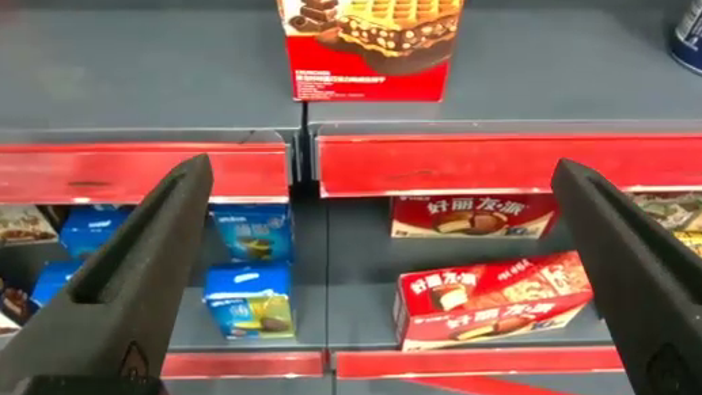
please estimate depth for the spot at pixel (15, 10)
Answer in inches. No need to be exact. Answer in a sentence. The depth of the spot at pixel (15, 10) is 14in.
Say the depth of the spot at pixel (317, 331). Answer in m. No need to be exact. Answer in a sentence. The distance between the lens and the spot at pixel (317, 331) is 0.56m.
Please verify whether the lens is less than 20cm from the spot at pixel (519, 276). No.
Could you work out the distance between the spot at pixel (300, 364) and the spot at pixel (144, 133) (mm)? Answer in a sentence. The real-world distance between the spot at pixel (300, 364) and the spot at pixel (144, 133) is approximately 392mm.
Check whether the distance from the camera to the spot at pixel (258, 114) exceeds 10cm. Yes.
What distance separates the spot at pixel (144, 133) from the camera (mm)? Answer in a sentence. The spot at pixel (144, 133) has a depth from the camera of 265mm.
